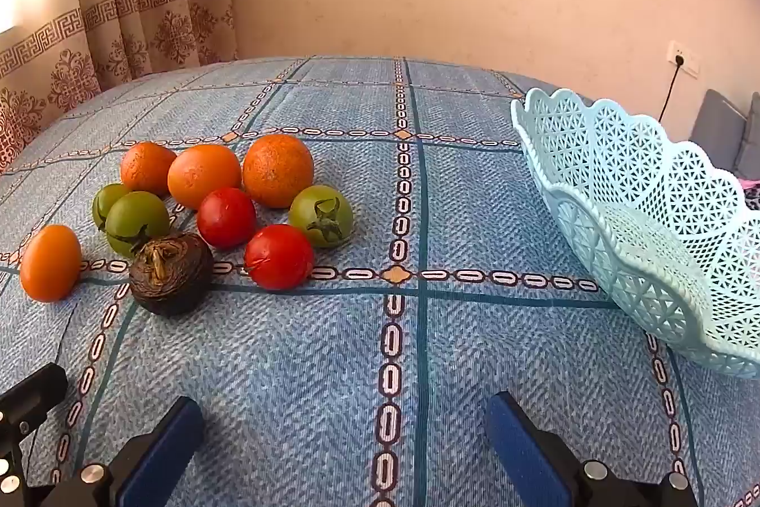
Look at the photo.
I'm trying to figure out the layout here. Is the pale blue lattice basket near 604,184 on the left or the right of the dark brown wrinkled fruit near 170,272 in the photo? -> Right
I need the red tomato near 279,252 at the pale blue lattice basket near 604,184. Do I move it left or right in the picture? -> Right
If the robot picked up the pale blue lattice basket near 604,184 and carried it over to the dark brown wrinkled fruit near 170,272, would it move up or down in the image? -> Down
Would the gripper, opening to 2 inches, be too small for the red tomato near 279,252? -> No
